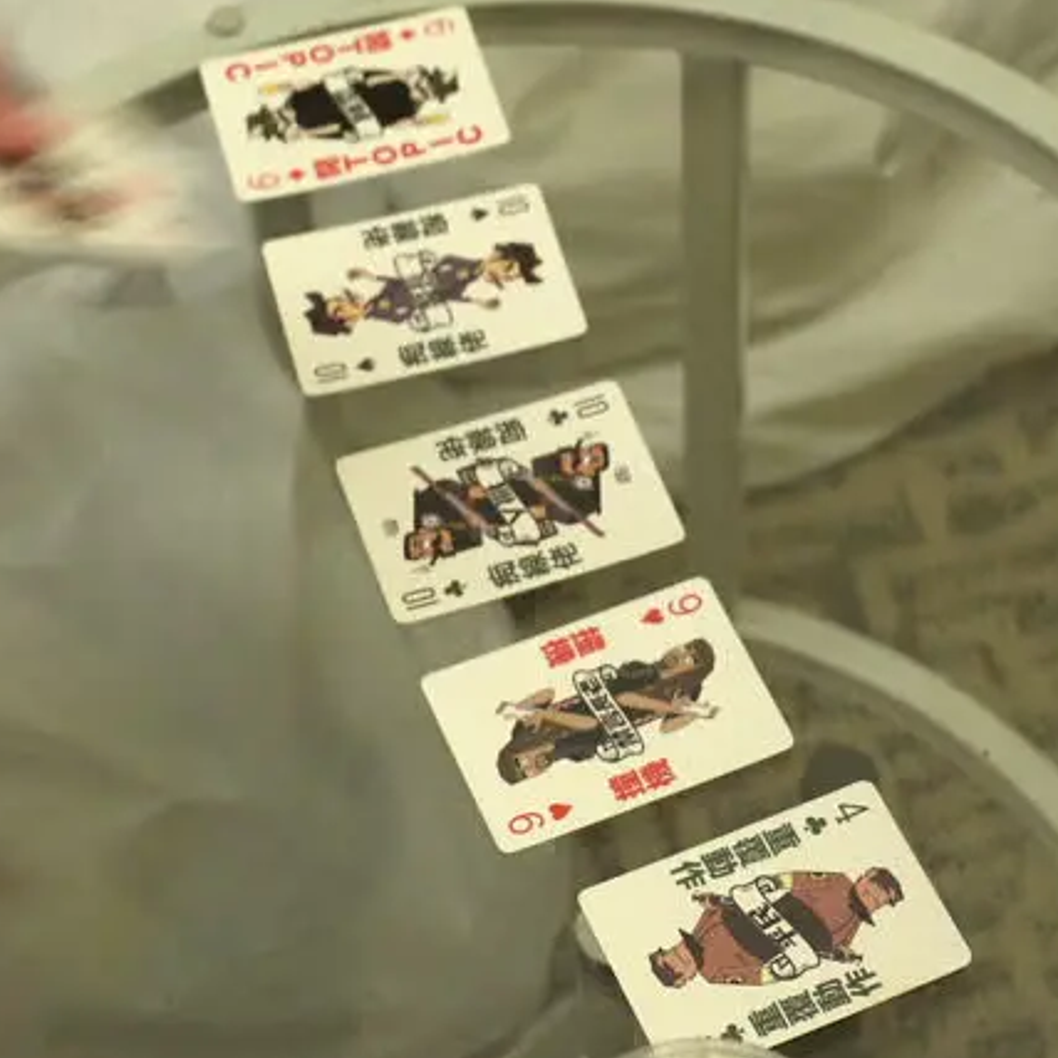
Input: gripper aperture needed for the playing card at x=776, y=925? Answer in a sentence.
Output: For the playing card at x=776, y=925, the width is 5.2 centimeters.
Input: Along the viewing direction, how far away is the playing card at x=776, y=925? Answer in a sentence.
Output: The z-distance from the camera to the playing card at x=776, y=925 is 86.8 centimeters.
